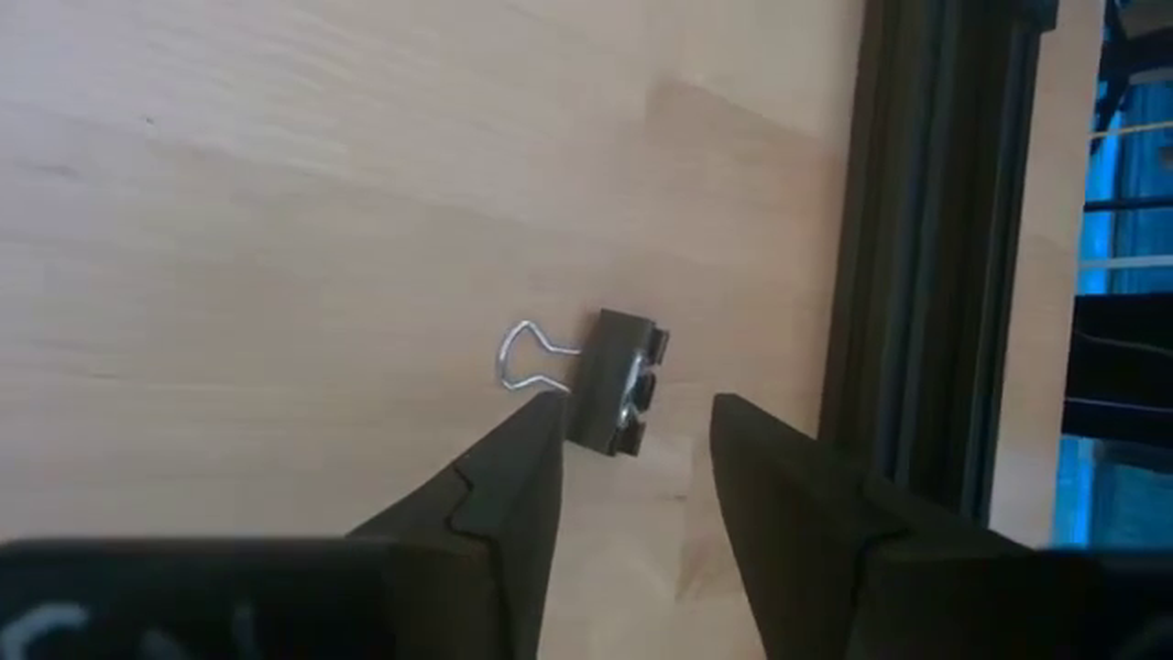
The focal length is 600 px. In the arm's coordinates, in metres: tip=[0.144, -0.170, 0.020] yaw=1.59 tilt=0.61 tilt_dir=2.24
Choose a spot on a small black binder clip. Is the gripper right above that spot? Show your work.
Small black binder clip: pixel (622, 378)
Going straight down, the gripper lands at: (555, 408)
Offset right in the picture ≈ 0.012 m
Offset up in the picture ≈ 0.007 m
Picture right, in the arm's axes = (cos(yaw), sin(yaw)) = (cos(1.59), sin(1.59)) = (-0.019, 1.000)
Picture up, in the arm's axes = (-sin(yaw), cos(yaw)) = (-1.000, -0.019)
Move = offset right · picture right + offset up · picture up = 0.012 · (-0.019, 1.000) + 0.007 · (-1.000, -0.019) = (-0.007, 0.012) m
New position = tip + move = (0.144, -0.170) + (-0.007, 0.012) = (0.137, -0.158) m
Length of the move = √((-0.007)² + 0.012²) = 0.014 m
Lined up (within 0.02 m)? 0.014 < 0.02, so yes
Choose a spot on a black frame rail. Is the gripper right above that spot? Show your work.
Black frame rail: pixel (926, 259)
Going straight down, the gripper lands at: (555, 408)
Offset right in the picture ≈ 0.125 m
Offset up in the picture ≈ 0.041 m
Picture right, in the arm's axes = (cos(yaw), sin(yaw)) = (cos(1.59), sin(1.59)) = (-0.019, 1.000)
Picture up, in the arm's axes = (-sin(yaw), cos(yaw)) = (-1.000, -0.019)
Move = offset right · picture right + offset up · picture up = 0.125 · (-0.019, 1.000) + 0.041 · (-1.000, -0.019) = (-0.043, 0.124) m
New position = tip + move = (0.144, -0.170) + (-0.043, 0.124) = (0.101, -0.046) m
Length of the move = √((-0.043)² + 0.124²) = 0.131 m
Lined up (within 0.02 m)? 0.131 ≥ 0.02, so no
